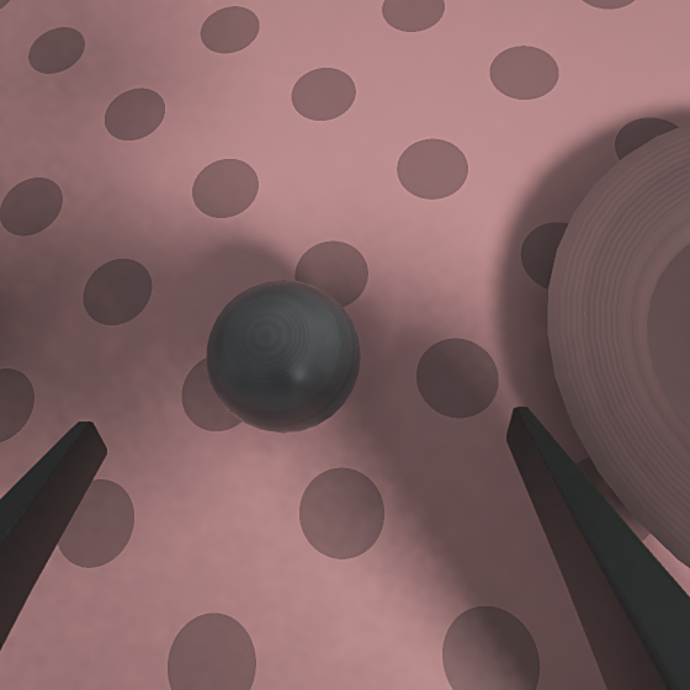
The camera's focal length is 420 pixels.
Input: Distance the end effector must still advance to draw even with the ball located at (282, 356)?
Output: 0.7 in
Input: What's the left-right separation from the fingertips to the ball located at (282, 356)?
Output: 0.2 in to the left
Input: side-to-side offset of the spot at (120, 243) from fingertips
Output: 3.0 in to the left
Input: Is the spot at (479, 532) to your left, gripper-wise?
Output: No
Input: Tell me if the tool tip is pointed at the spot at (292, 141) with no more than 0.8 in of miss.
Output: No
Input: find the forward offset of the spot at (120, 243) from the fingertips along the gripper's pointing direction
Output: 3.6 in
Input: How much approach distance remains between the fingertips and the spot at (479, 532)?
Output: 0.3 in
